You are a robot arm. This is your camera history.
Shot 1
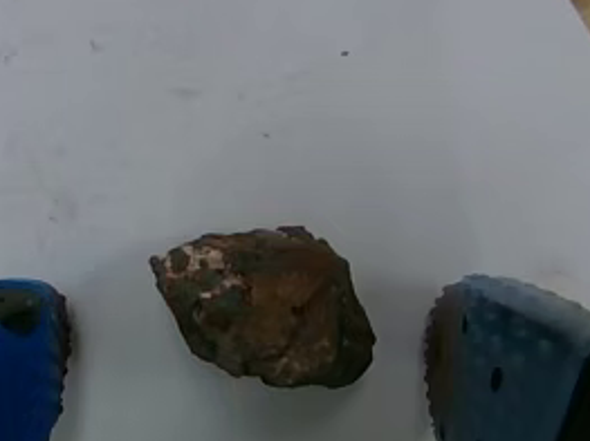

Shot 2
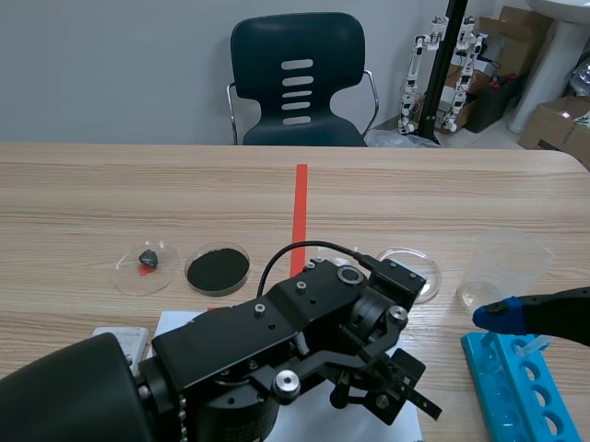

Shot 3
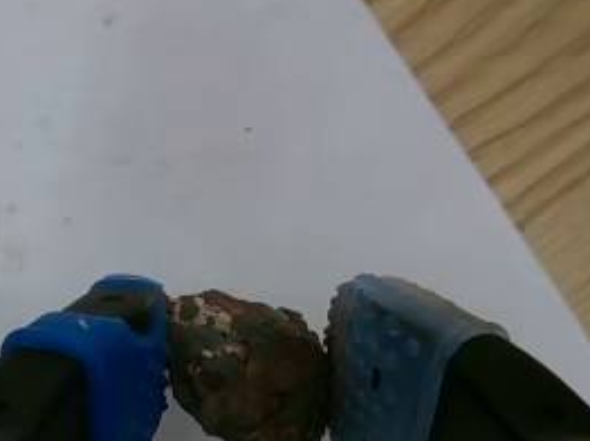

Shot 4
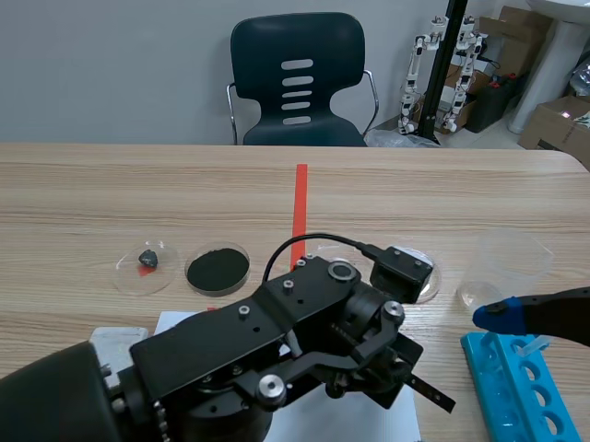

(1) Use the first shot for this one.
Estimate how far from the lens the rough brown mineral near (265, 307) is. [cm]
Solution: About 9.7 centimetres.
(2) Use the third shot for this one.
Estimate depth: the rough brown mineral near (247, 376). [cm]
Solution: About 13.2 centimetres.
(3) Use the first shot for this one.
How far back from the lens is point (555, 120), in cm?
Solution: About 11.6 centimetres.
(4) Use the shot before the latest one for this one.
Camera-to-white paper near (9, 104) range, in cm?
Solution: About 12.5 centimetres.
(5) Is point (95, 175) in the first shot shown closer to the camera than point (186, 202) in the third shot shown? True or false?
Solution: True.
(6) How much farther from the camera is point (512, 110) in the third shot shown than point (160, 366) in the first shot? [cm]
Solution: 2.4 centimetres.
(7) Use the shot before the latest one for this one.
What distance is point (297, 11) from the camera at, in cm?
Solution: About 13.1 centimetres.
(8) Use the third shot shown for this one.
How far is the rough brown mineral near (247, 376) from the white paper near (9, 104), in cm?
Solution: About 5.3 centimetres.
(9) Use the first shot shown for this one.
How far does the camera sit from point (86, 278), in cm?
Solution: About 11.2 centimetres.
